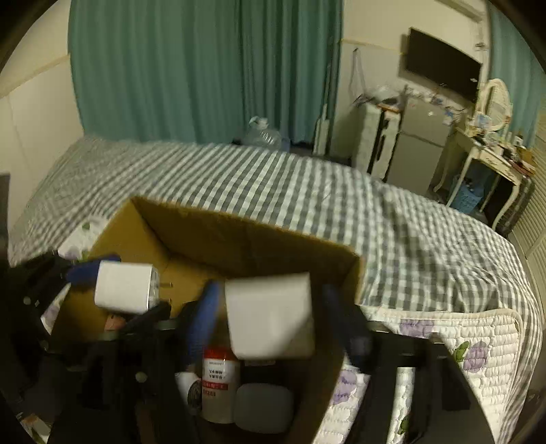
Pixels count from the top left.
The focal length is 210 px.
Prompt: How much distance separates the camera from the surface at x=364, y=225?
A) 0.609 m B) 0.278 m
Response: B

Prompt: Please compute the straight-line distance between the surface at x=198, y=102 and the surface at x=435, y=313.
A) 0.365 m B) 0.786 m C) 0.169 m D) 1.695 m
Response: D

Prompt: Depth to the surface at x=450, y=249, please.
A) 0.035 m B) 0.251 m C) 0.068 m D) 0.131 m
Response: B

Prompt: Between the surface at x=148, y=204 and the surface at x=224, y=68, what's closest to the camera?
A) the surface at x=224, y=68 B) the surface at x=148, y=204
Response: B

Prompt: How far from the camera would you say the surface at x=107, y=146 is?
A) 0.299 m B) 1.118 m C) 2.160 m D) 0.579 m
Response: D

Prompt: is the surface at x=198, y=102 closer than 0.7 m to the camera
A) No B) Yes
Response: A

